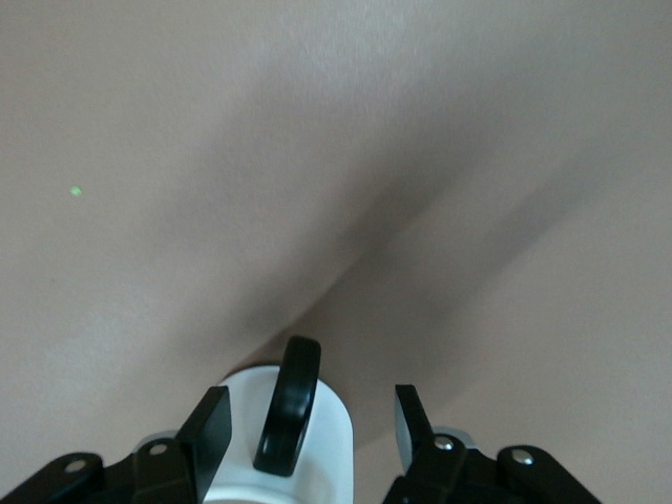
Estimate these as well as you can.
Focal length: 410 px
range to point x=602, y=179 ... 0.180m
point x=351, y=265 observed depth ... 0.200m
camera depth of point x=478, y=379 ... 0.219m
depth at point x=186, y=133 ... 0.181m
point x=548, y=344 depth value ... 0.211m
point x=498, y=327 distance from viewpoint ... 0.208m
